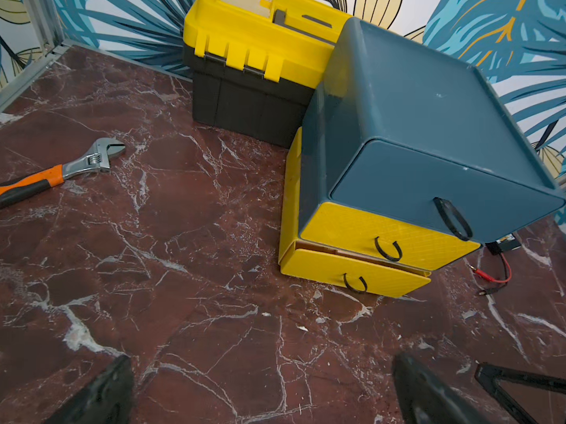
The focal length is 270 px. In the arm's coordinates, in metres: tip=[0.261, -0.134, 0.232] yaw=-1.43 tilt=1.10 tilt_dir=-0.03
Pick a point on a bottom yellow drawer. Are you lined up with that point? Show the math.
Bottom yellow drawer: at (352, 269)
Where the gripper would land if it went straight down: (194, 395)
Error right in the image ~ 0.171 m
Error up in the image ~ 0.124 m
Image right, in the arm's axes = (cos(yaw), sin(yaw)) = (cos(-1.43), sin(-1.43)) = (0.140, -0.990)
Image up, in the arm's axes = (-sin(yaw), cos(yaw)) = (0.990, 0.140)
Move = error right * image right + error up * image up = 0.171 * (0.140, -0.990) + 0.124 * (0.990, 0.140) = (0.147, -0.152) m
Target = tip + move = (0.261, -0.134) + (0.147, -0.152) = (0.408, -0.286) m
Distance to move = sqrt(0.147**2 + (-0.152)**2) = 0.211 m
Lined up (within 0.02 m)? 0.211 >= 0.02, so no
